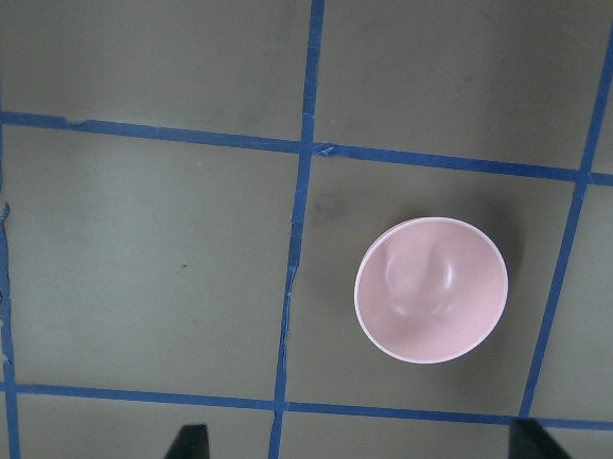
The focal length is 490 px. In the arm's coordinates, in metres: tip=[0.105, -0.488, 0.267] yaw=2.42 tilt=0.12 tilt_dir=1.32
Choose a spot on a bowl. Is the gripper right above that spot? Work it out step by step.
Bowl: at (431, 283)
Going straight down, the gripper lands at: (319, 259)
Error right in the image ≈ 0.097 m
Error up in the image ≈ -0.024 m
Image right, in the arm's axes = (cos(yaw), sin(yaw)) = (cos(2.42), sin(2.42)) = (-0.751, 0.661)
Image up, in the arm's axes = (-sin(yaw), cos(yaw)) = (-0.661, -0.751)
Move = error right × image right + error up × image up = 0.097 × (-0.751, 0.661) + (-0.024) × (-0.661, -0.751) = (-0.057, 0.082) m
Target = tip + move = (0.105, -0.488) + (-0.057, 0.082) = (0.048, -0.406) m
Length of the move = √((-0.057)² + 0.082²) = 0.100 m
Lined up (within 0.02 m)? 0.100 ≥ 0.02, so no
